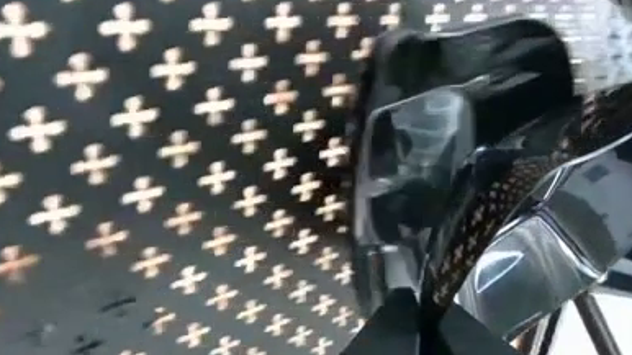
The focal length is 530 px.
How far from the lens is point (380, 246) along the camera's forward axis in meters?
0.143

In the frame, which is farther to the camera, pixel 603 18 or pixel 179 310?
pixel 603 18

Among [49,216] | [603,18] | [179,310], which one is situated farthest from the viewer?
[603,18]

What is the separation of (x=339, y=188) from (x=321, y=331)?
1.84 inches

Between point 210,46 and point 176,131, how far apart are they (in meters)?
0.018

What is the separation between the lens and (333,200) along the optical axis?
0.143 metres

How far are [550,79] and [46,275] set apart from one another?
0.443 ft

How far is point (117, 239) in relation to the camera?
11.0cm

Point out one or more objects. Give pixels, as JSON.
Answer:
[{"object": "small glossy black wavy-rimmed plate", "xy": [568, 190]}]

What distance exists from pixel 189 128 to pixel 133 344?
0.166 feet

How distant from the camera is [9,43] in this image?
0.089 metres

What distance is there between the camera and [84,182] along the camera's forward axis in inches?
4.05

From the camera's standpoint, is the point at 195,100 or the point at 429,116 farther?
the point at 429,116

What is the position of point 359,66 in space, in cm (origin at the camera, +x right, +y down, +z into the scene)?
(1.1, -2.7, 13.2)

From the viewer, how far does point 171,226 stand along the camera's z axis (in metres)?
0.117

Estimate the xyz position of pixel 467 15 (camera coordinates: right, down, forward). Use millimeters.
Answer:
(43, -45, 149)

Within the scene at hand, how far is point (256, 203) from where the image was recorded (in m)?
0.128

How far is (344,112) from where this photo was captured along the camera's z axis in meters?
0.135
